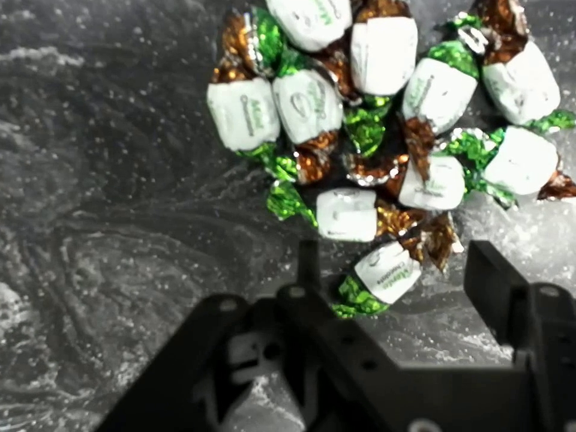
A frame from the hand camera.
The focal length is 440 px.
The real-world distance between the point at x=331, y=112 and the point at x=249, y=126 is approximately 3 cm.
In this image, the depth of the point at x=440, y=93 is roughly 13 cm.
The vector from the point at x=423, y=156 to the point at x=242, y=228 has a length of 7 cm.
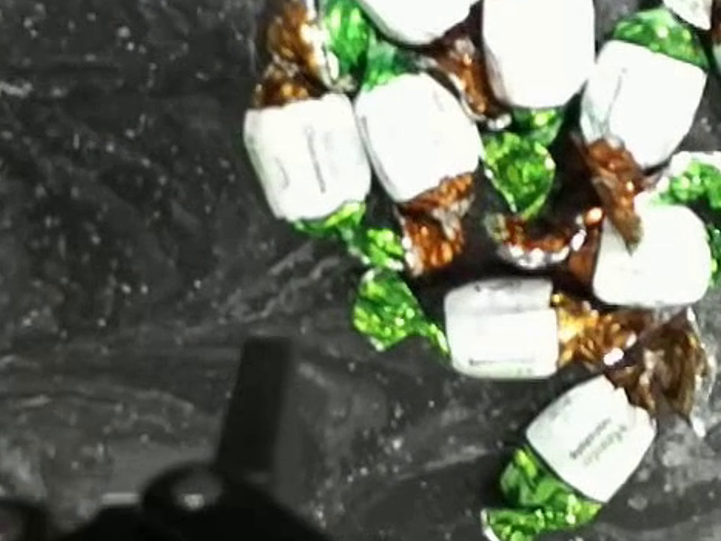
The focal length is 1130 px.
The real-world distance between the point at x=603, y=272 and the point at x=177, y=527 is approximately 12 cm.
In this image, the depth of the point at x=10, y=376 is roughly 24 cm.
The vector from the point at x=661, y=450 to the point at x=10, y=376 has a length of 14 cm.
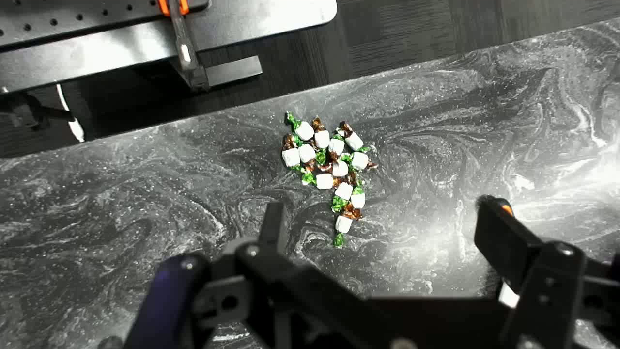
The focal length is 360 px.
The real-world distance between the point at x=72, y=212 and the point at x=389, y=282 is approximately 43 cm.
In this image, the depth of the point at x=229, y=70 is roughly 111 cm.
The vector from the point at x=564, y=190 to the point at x=79, y=217 has a length of 73 cm.
